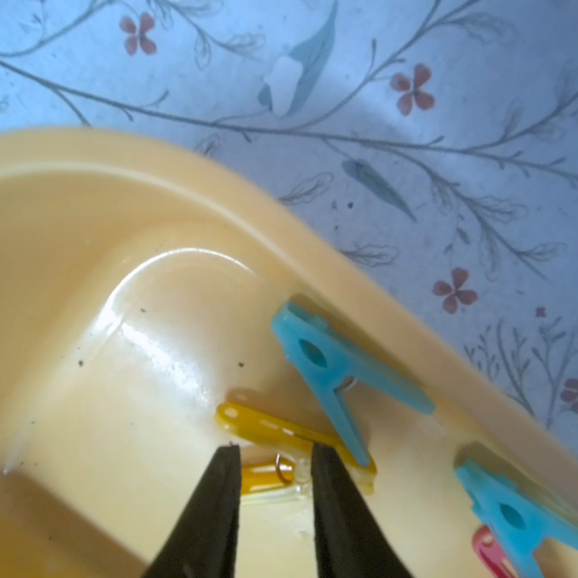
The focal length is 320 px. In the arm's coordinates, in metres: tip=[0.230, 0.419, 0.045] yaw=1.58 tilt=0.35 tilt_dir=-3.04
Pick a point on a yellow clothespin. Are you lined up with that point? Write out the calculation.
Yellow clothespin: pixel (276, 480)
Where the gripper would land: (278, 431)
Offset right in the picture ≈ 0.000 m
Offset up in the picture ≈ -0.019 m
Picture right, in the arm's axes = (cos(yaw), sin(yaw)) = (cos(1.58), sin(1.58)) = (-0.009, 1.000)
Picture up, in the arm's axes = (-sin(yaw), cos(yaw)) = (-1.000, -0.009)
Move = offset right × picture right + offset up × picture up = 0.000 × (-0.009, 1.000) + (-0.019) × (-1.000, -0.009) = (0.019, 0.000) m
Goal = tip + move = (0.230, 0.419) + (0.019, 0.000) = (0.249, 0.419) m
Length of the move = √(0.019² + 0.000²) = 0.019 m
Lined up (within 0.02 m)? 0.019 < 0.02, so yes
